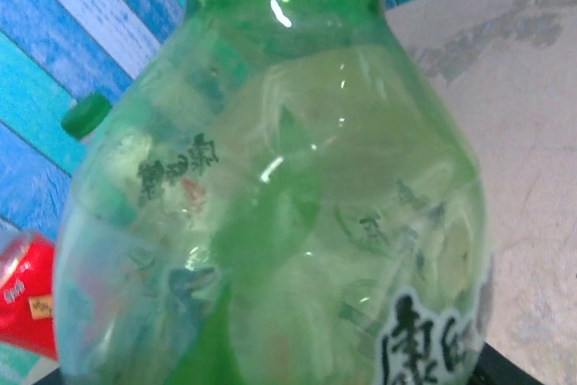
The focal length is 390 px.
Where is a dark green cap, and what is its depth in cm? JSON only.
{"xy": [85, 117], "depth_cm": 30.0}
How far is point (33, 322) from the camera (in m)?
0.230
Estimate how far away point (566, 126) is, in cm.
28.6
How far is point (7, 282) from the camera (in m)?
0.221
